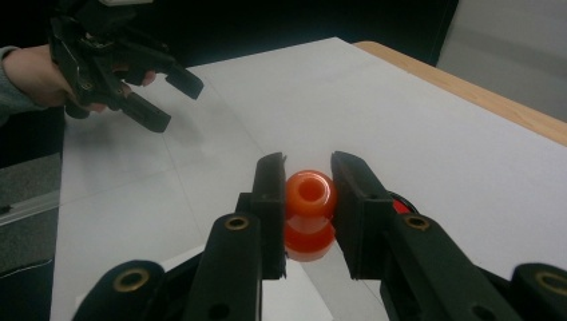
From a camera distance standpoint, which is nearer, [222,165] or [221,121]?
[222,165]

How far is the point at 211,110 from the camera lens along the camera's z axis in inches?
15.38

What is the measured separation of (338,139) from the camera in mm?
339

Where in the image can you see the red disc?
[399,203]

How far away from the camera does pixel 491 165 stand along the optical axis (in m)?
0.302

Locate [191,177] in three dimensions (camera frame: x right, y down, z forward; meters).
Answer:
(-0.093, 0.017, 0.296)

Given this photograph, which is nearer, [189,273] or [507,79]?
[189,273]

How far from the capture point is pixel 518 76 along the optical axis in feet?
4.308

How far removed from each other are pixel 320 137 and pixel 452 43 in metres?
1.511

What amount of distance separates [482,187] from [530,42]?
4.580 ft

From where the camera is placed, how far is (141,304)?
5.1cm

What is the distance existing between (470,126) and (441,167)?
9.9 centimetres

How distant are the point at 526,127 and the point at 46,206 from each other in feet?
4.802

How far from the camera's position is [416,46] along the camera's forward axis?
1102 millimetres

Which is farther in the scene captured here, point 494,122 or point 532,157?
point 494,122

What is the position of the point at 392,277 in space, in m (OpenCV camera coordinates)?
(0.026, 0.028, 0.069)

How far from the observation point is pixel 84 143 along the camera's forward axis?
0.339 m

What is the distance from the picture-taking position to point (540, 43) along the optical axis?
3.970ft
